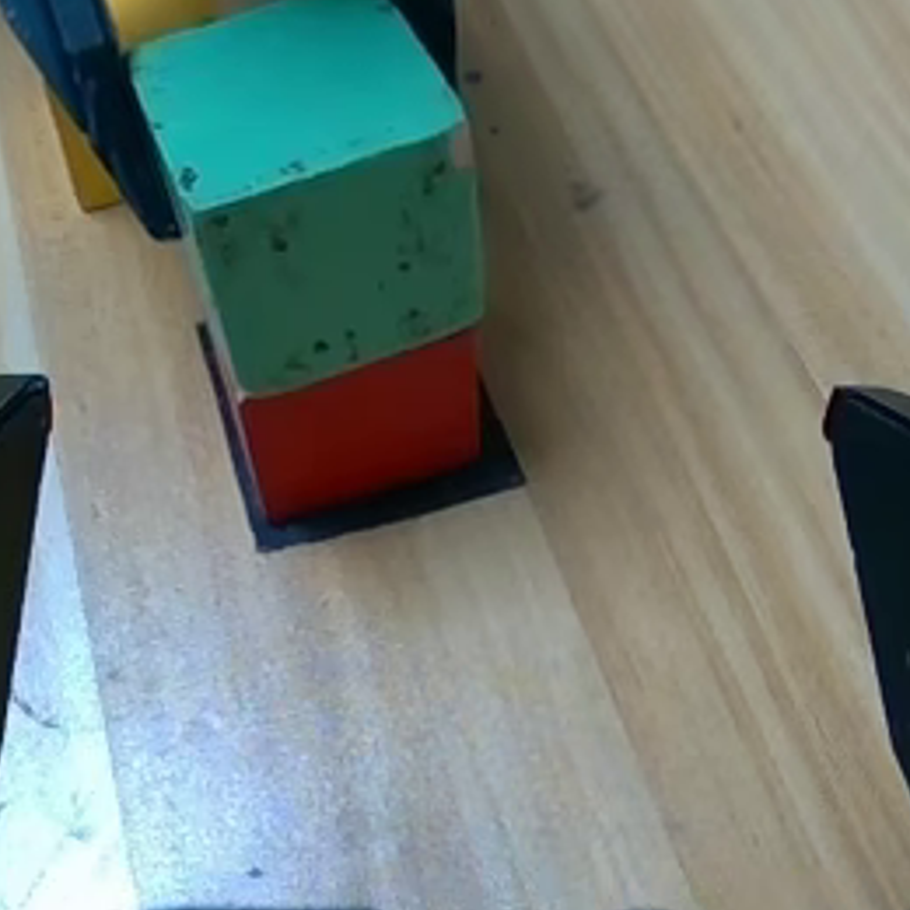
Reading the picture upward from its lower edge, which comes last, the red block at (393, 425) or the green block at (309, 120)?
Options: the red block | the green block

the green block

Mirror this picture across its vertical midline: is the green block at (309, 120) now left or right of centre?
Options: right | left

right

